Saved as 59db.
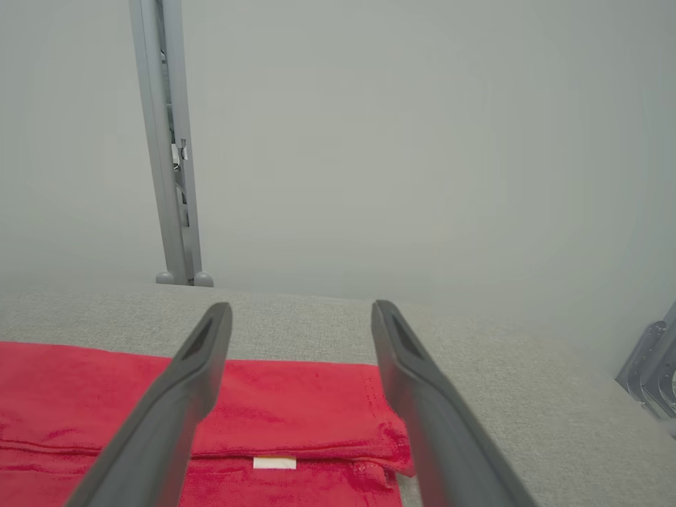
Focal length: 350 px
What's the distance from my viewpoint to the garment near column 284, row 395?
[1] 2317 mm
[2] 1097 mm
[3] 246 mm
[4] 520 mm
[3]
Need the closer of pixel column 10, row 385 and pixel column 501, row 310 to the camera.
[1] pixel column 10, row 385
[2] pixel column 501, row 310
[1]
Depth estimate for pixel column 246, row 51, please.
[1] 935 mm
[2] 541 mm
[2]
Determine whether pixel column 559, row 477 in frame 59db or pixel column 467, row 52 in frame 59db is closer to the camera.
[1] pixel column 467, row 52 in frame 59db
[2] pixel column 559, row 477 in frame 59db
[2]
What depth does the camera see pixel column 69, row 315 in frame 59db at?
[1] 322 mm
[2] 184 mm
[1]
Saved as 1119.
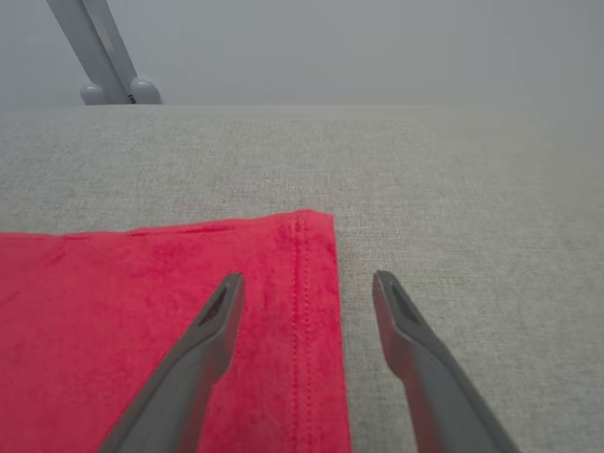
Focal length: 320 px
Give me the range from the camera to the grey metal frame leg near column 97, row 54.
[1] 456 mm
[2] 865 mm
[1]
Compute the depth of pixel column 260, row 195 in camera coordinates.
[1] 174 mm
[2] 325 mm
[1]
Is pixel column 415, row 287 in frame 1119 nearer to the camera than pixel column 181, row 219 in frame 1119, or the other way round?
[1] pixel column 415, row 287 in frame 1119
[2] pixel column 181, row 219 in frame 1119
[1]
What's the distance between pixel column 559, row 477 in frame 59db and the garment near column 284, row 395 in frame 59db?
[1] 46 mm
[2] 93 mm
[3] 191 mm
[3]
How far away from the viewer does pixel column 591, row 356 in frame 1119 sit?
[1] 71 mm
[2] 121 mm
[2]
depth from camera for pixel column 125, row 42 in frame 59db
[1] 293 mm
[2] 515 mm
[2]
